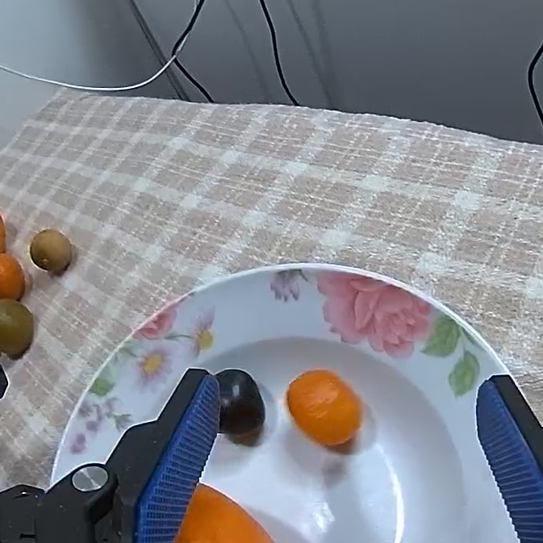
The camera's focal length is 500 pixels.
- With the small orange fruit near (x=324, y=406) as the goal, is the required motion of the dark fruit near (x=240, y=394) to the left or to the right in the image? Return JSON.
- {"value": "right"}
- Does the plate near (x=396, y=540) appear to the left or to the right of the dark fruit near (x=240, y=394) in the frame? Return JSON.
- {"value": "right"}
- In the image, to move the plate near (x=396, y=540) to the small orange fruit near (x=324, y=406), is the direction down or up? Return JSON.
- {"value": "up"}
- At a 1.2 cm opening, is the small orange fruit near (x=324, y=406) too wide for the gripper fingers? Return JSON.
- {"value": true}
